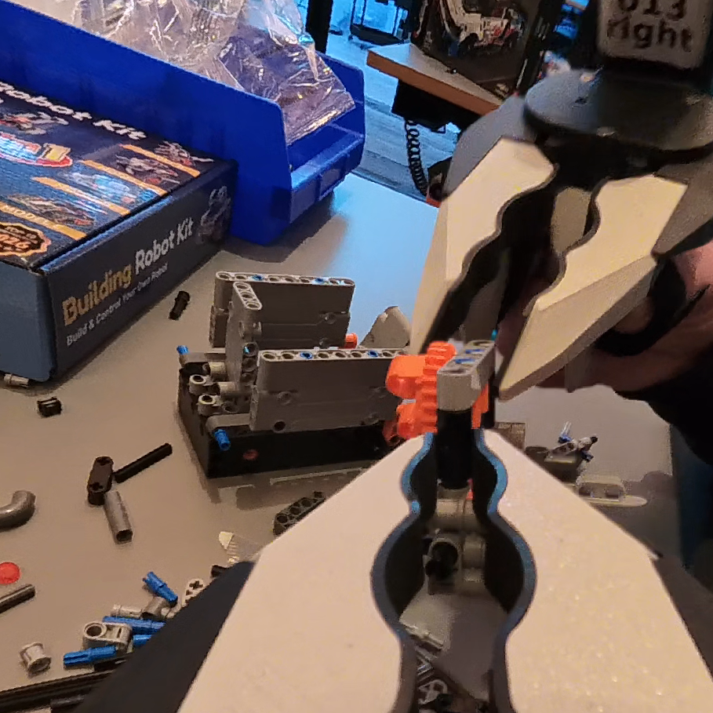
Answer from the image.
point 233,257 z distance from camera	0.517 m.
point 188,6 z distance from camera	0.579 m.
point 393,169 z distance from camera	3.371 m.
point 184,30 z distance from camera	0.564 m.
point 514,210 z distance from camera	0.217 m.
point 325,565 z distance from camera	0.091 m.
